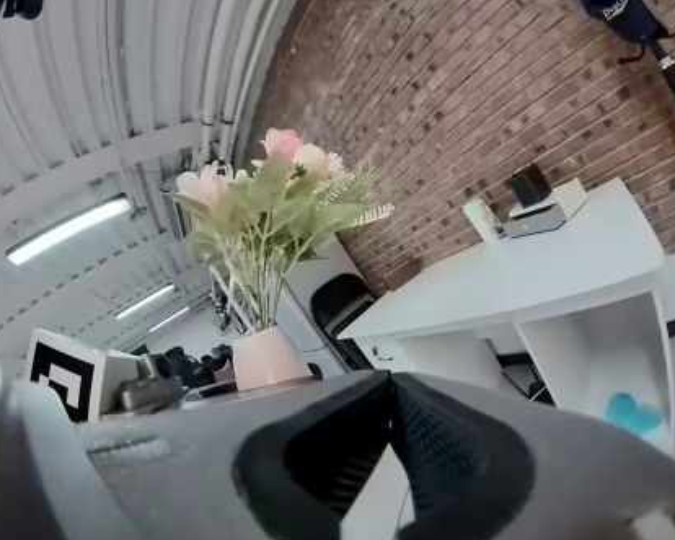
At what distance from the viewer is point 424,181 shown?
3.669 ft

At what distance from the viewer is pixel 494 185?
870 millimetres

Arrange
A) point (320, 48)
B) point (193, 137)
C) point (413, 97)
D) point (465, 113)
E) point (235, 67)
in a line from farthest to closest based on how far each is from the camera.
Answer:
point (193, 137) → point (235, 67) → point (320, 48) → point (413, 97) → point (465, 113)

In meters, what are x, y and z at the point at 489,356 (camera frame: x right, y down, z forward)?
(0.831, 0.502, 1.174)

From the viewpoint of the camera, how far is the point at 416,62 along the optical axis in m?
0.83

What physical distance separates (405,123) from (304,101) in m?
0.80

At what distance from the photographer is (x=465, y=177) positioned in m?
0.95

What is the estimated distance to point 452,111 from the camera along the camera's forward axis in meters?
0.85

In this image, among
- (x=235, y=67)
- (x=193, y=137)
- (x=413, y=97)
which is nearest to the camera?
(x=413, y=97)

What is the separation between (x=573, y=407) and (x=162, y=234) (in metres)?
4.54

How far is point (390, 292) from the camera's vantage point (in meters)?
1.37

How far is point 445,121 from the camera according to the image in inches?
34.96

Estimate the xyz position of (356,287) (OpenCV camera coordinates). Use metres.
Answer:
(0.124, 0.121, 1.655)

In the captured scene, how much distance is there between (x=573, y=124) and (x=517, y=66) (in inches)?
11.80

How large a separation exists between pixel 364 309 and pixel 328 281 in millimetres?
305

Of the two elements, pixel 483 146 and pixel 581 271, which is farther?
pixel 483 146

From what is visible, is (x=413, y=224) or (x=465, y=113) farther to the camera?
(x=413, y=224)

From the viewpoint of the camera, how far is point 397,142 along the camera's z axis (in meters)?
1.12

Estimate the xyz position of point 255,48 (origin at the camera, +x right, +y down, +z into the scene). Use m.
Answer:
(-0.610, -1.430, 1.273)

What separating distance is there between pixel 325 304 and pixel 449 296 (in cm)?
90.8

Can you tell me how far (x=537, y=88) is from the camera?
56.2 cm

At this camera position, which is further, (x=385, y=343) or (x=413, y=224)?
(x=413, y=224)

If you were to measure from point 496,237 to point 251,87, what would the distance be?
2047mm
